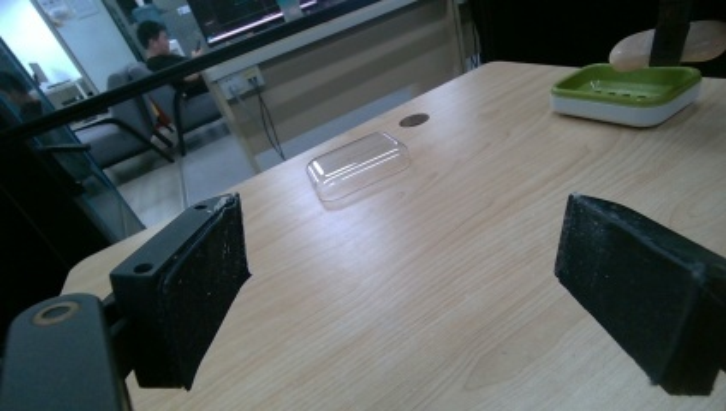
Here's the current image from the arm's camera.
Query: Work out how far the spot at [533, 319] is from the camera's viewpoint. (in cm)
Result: 25.8 centimeters
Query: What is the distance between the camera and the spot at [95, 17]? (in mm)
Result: 3032 millimeters
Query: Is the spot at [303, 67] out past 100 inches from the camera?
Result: no
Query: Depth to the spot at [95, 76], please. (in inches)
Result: 125.2 inches
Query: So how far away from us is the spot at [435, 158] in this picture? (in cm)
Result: 47.9 centimeters
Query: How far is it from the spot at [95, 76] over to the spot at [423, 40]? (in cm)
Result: 309.8 centimeters
